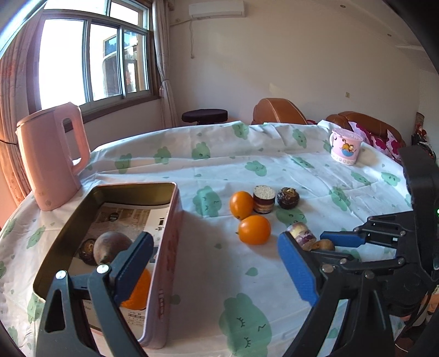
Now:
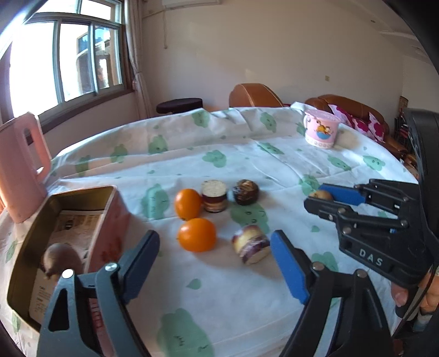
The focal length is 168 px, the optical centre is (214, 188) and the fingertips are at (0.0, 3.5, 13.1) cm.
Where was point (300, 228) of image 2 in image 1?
[333, 228]
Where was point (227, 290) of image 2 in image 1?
[280, 277]
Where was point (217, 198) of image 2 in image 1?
[268, 200]
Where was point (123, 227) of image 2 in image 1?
[179, 222]
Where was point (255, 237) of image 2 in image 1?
[304, 231]
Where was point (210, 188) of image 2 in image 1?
[261, 192]
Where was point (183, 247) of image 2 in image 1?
[241, 240]
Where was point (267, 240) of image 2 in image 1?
[313, 234]
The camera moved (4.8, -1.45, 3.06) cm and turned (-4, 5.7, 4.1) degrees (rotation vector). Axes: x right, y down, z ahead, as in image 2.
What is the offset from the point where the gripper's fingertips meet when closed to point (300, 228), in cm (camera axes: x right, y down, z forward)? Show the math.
In image 1: (333, 228)
Lens distortion: too large to triangulate
Depth ≈ 17.9 cm
Right of the camera ≈ 10.4 cm
Down from the camera ≈ 4.8 cm
From the fingertips = (right, down, depth) - fingertips = (10.4, 4.8, 17.9) - (0.0, 3.5, 13.1) = (10.4, 1.3, 4.8) cm
Between the fingers? no
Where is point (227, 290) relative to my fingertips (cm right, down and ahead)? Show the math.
In image 1: (280, 277)
Lens distortion: too large to triangulate
Depth ≈ 13.1 cm
Right of the camera ≈ 1.1 cm
Down from the camera ≈ 9.2 cm
From the fingertips = (right, down, depth) - fingertips = (1.1, 9.2, 13.1) - (0.0, 3.5, 13.1) = (1.1, 5.7, 0.0) cm
Between the fingers? no
